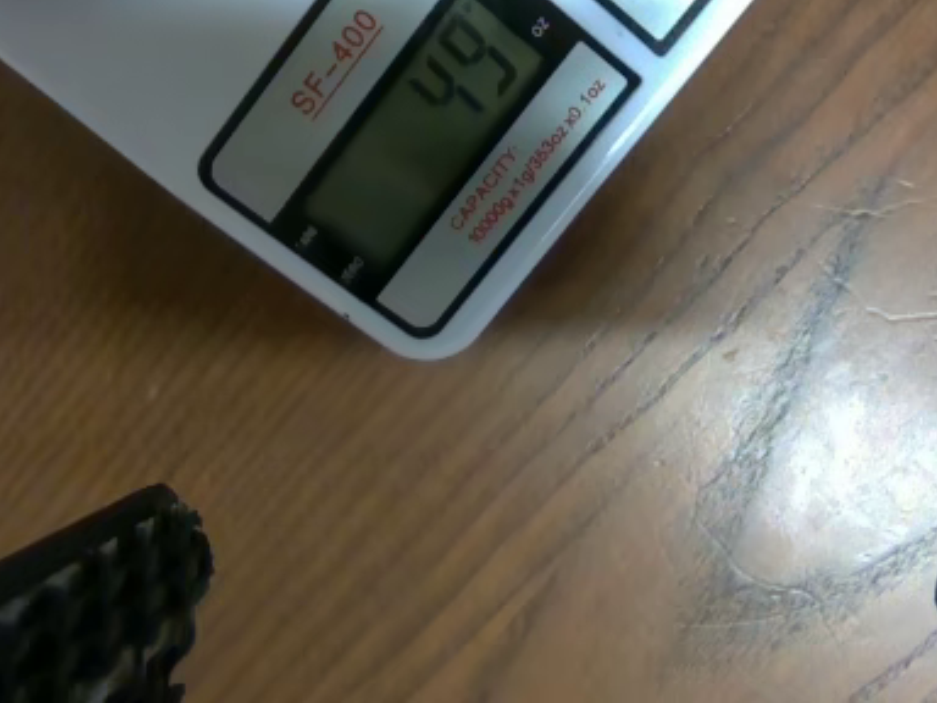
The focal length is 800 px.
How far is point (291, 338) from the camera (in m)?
0.178
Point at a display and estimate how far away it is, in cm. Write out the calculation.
Location: (447, 103)
Endpoints: (342, 239), (506, 27)
Size in pixels = sqrt((506 - 342)^2 + (239 - 27)^2) = 268 px
True size ≈ 5.2 cm
Depth = focal length * true size / size in pixels = 800 * 5.2 / 268 = 15.5 cm
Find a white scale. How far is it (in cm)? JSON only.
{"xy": [384, 64], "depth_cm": 14.8}
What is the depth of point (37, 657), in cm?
7.0
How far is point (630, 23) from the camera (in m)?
0.151
